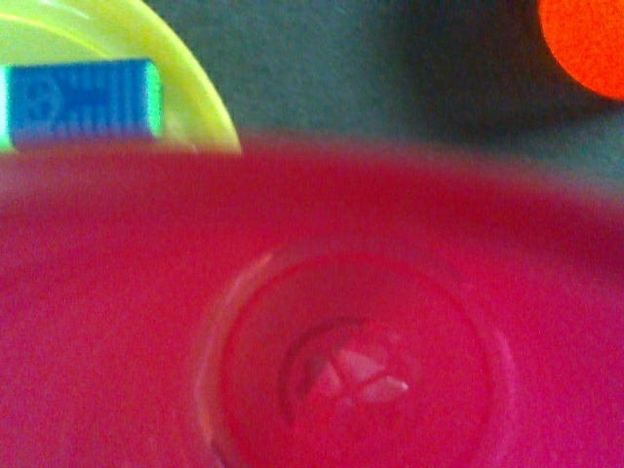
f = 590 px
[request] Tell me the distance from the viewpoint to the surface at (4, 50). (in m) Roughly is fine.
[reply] About 0.18 m.
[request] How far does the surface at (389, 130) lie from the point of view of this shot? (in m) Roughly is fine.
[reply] About 0.18 m.
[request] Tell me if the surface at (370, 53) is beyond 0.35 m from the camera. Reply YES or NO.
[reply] NO.
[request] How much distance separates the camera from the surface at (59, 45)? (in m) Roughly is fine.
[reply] About 0.18 m.
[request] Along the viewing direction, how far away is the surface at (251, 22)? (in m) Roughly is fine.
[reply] About 0.18 m.
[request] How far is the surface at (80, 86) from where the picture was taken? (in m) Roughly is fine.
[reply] About 0.17 m.
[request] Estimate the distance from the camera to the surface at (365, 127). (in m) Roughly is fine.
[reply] About 0.18 m.
